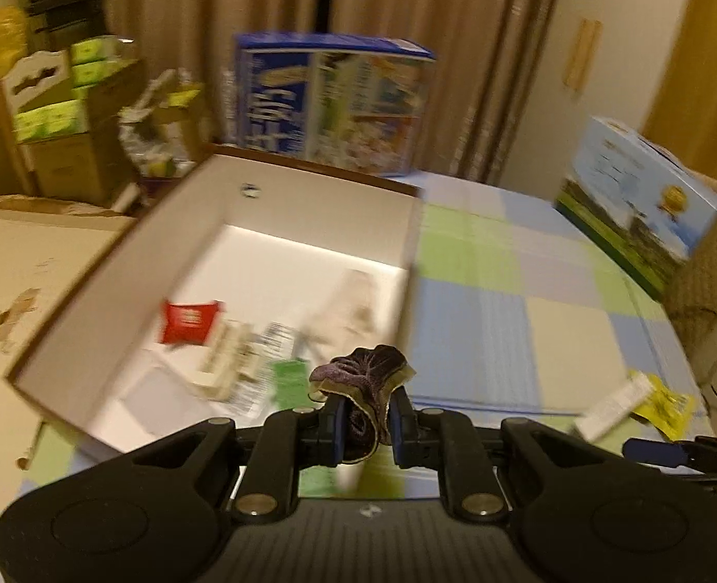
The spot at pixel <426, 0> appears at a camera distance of 107.3 cm.
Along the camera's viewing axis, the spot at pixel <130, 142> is 90.4 cm out.
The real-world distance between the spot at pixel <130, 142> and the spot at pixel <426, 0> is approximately 108.9 cm.
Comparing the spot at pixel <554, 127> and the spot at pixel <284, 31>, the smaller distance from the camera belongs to the spot at pixel <554, 127>.
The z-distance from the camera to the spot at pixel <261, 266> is 44.7 cm.
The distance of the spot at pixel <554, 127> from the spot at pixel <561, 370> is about 91.6 cm.
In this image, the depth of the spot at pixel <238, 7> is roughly 115.8 cm.
